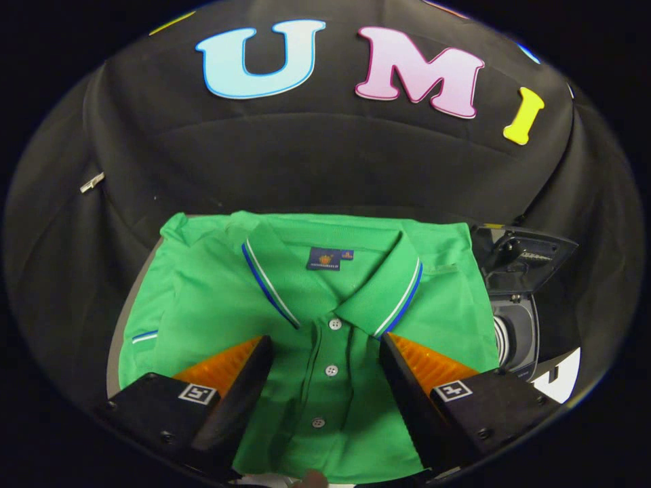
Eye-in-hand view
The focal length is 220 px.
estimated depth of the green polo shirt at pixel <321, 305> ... 0.180 meters
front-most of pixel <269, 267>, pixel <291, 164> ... pixel <269, 267>
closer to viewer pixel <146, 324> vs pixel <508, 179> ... pixel <146, 324>
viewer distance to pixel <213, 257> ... 0.206 meters
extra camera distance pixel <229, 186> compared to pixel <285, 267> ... 0.485 meters
